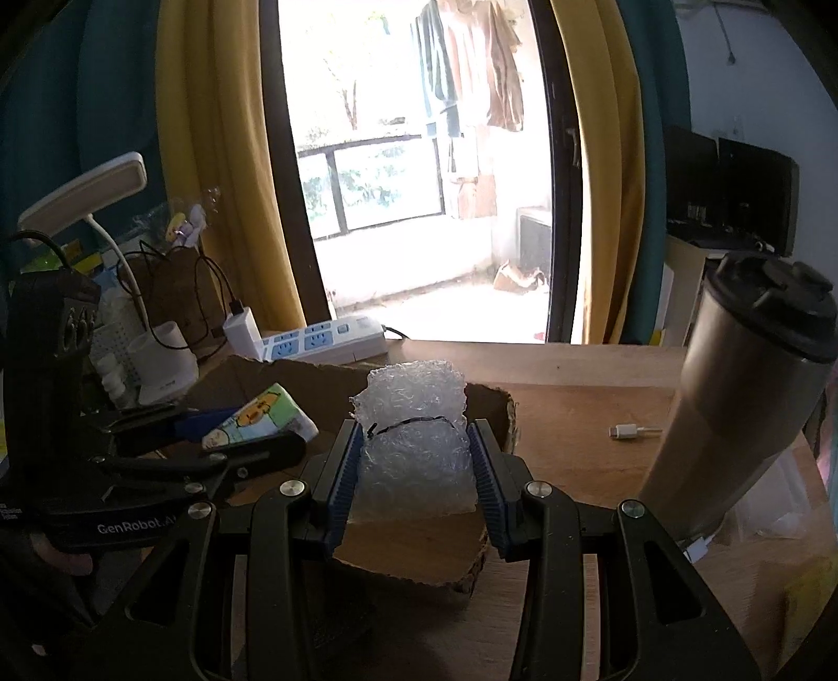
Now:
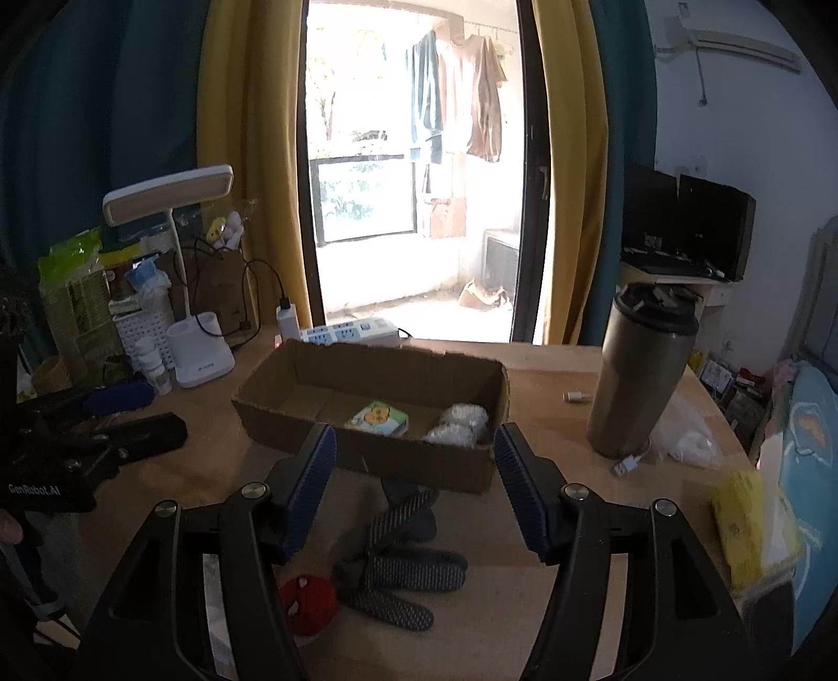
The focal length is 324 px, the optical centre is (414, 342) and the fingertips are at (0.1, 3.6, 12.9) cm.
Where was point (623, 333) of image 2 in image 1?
[721, 346]
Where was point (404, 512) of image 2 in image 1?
[321, 635]
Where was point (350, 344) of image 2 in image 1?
[293, 361]
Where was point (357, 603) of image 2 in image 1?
out of view
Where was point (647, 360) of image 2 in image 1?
[756, 398]
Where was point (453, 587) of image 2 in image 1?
out of view
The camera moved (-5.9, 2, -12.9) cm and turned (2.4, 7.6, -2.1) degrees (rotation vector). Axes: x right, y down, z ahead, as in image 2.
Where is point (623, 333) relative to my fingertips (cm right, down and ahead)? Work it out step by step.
In image 1: (721, 346)
Lens distortion: too large to triangulate
Depth ≈ 22.8 cm
Right of the camera ≈ 17.4 cm
Down from the camera ≈ -0.7 cm
Offset = (right, down, depth) - fingertips = (17.4, -0.7, 22.8) - (0.1, 3.6, 12.9) = (17.3, -4.3, 9.9) cm
Is that point where the fingertips would close? no
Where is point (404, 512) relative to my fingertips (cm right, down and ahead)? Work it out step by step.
In image 1: (321, 635)
Lens distortion: too large to triangulate
Depth ≈ 22.1 cm
Right of the camera ≈ -0.8 cm
Down from the camera ≈ 12.8 cm
Offset = (right, down, depth) - fingertips = (-0.8, 12.8, 22.1) - (0.1, 3.6, 12.9) = (-0.9, 9.2, 9.2) cm
Is that point where the fingertips would close? no
